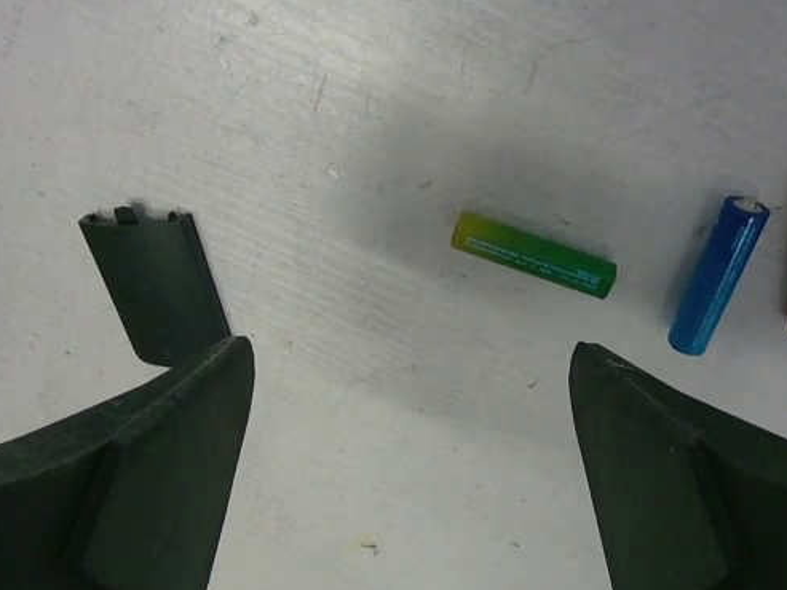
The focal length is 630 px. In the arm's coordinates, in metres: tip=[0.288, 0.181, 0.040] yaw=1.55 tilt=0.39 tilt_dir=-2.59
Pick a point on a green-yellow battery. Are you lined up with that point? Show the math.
Green-yellow battery: at (479, 236)
Spot straight below the gripper: (438, 275)
Error right in the picture ~ 0.012 m
Error up in the picture ~ 0.018 m
Picture right, in the arm's axes = (cos(yaw), sin(yaw)) = (cos(1.55), sin(1.55)) = (0.021, 1.000)
Picture up, in the arm's axes = (-sin(yaw), cos(yaw)) = (-1.000, 0.021)
Move = error right * picture right + error up * picture up = 0.012 * (0.021, 1.000) + 0.018 * (-1.000, 0.021) = (-0.018, 0.012) m
New position = tip + move = (0.288, 0.181) + (-0.018, 0.012) = (0.270, 0.193) m
Length of the move = sqrt((-0.018)**2 + 0.012**2) = 0.022 m
Lined up (within 0.02 m)? 0.022 >= 0.02, so no
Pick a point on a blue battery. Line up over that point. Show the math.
Blue battery: at (741, 220)
Spot straight below the gripper: (438, 275)
Error right in the picture ~ 0.071 m
Error up in the picture ~ 0.030 m
Picture right, in the arm's axes = (cos(yaw), sin(yaw)) = (cos(1.55), sin(1.55)) = (0.021, 1.000)
Picture up, in the arm's axes = (-sin(yaw), cos(yaw)) = (-1.000, 0.021)
Move = error right * picture right + error up * picture up = 0.071 * (0.021, 1.000) + 0.030 * (-1.000, 0.021) = (-0.029, 0.072) m
New position = tip + move = (0.288, 0.181) + (-0.029, 0.072) = (0.259, 0.253) m
Length of the move = sqrt((-0.029)**2 + 0.072**2) = 0.078 m
Lined up before moving (within 0.02 m)? 0.078 >= 0.02, so no
